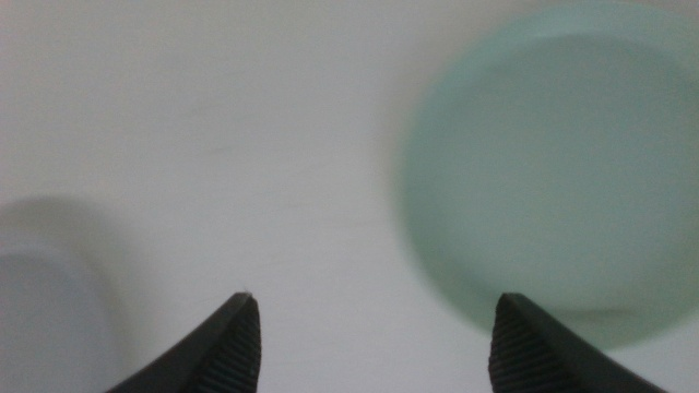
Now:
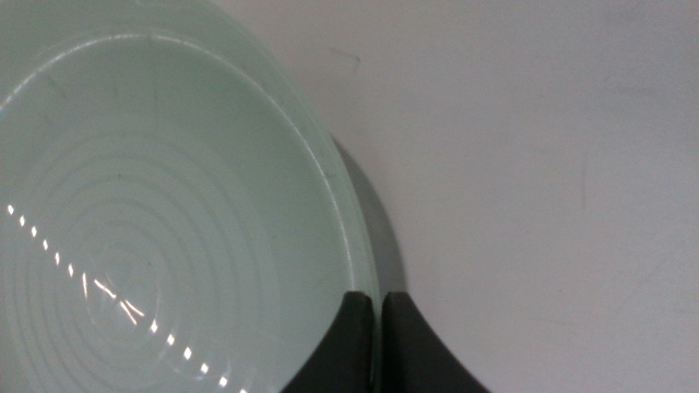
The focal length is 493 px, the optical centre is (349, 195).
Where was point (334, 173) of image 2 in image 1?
[71, 263]
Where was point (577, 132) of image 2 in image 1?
[190, 192]
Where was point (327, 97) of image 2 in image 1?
[59, 220]
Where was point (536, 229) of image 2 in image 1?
[188, 251]
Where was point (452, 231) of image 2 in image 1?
[148, 270]
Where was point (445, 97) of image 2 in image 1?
[120, 197]
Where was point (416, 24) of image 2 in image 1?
[93, 163]
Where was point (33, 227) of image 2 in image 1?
out of view
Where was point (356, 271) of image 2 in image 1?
[96, 314]
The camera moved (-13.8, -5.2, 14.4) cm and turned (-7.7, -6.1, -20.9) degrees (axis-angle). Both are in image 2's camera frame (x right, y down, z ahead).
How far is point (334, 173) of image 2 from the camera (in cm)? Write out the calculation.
Match in image 1: (71, 263)
Lens distortion: small
Corrected for the turn = (71, 263) rotated by (7.7, 6.1, 20.9) degrees = (141, 107)
Parallax in x = 141 - 334 = -193 px
Pixels from centre = 141 - 349 = -208 px
Depth = (focal length * move right - pixels from centre * move ahead) / parallax = (493 * (-13.8) - (-208) * 14.4) / (-193) = (-6803.4 - (-2995.2)) / (-193) = -3808.2 / (-193) = 19.7 cm
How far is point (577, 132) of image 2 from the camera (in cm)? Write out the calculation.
Match in image 1: (190, 192)
Lens distortion: small
Corrected for the turn = (190, 192) rotated by (7.7, 6.1, 20.9) degrees = (266, 81)
Parallax in x = 266 - 577 = -311 px
Pixels from centre = 266 - 349 = -83 px
Depth = (focal length * move right - pixels from centre * move ahead) / parallax = (493 * (-13.8) - (-83) * 14.4) / (-311) = (-6803.4 - (-1195.2)) / (-311) = -5608.2 / (-311) = 18.0 cm
